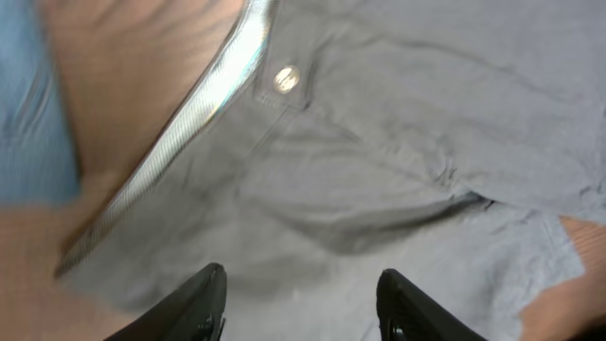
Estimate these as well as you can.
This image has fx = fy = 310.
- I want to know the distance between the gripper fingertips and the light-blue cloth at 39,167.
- Around 18.7 cm
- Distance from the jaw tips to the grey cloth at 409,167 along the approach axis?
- Around 20.6 cm
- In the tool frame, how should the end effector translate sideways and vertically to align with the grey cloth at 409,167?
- Right by 10.5 cm; down by 5.9 cm
